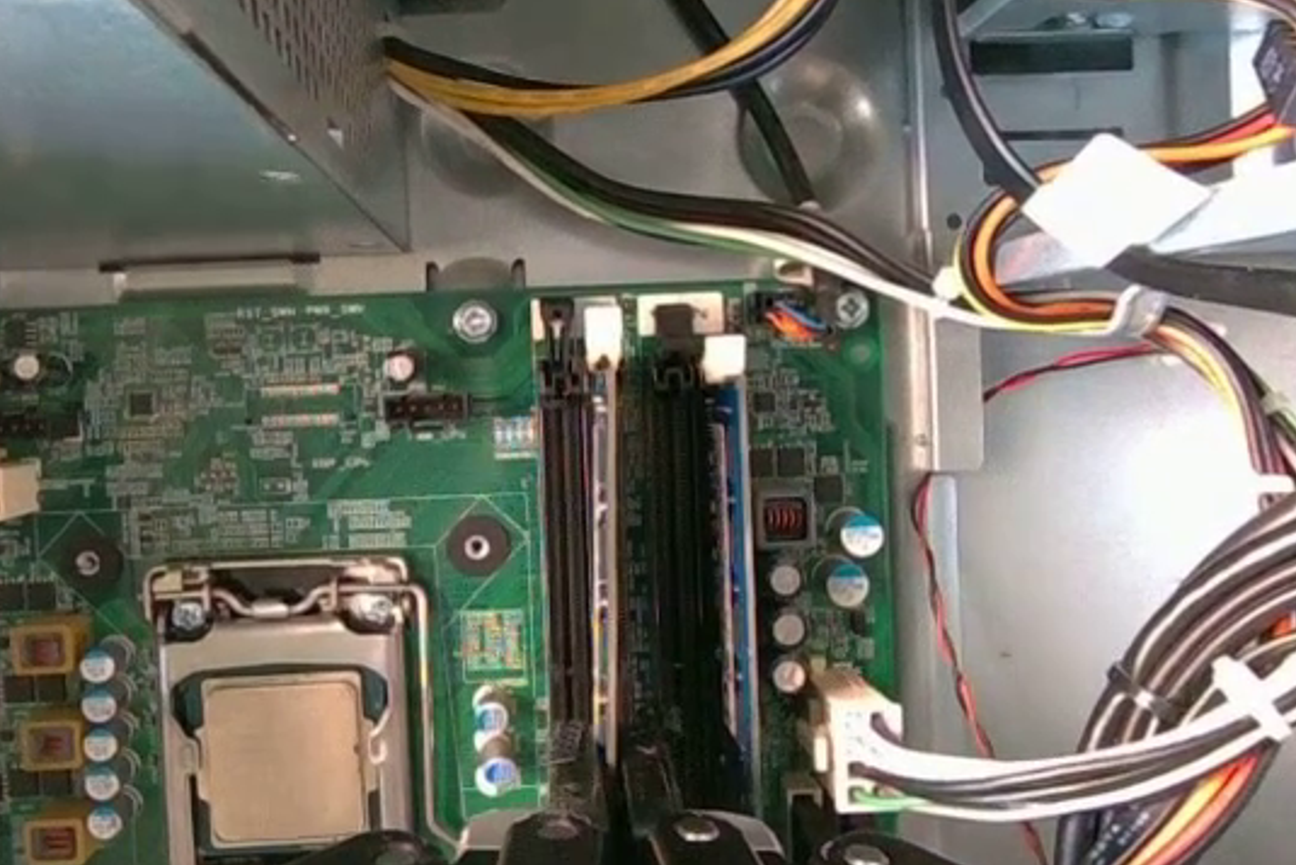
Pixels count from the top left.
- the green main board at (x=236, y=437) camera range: 18.6 centimeters.
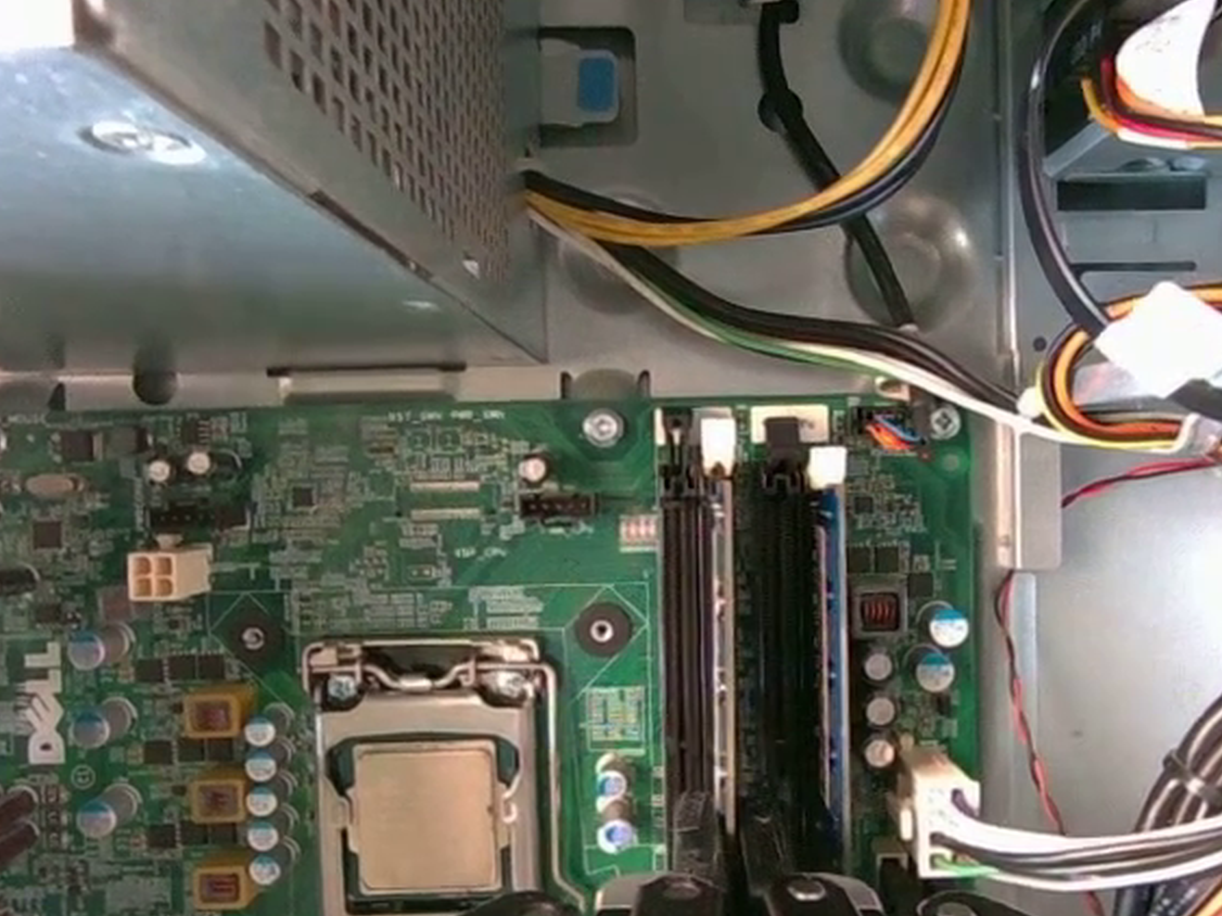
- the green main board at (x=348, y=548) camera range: 18.5 centimeters.
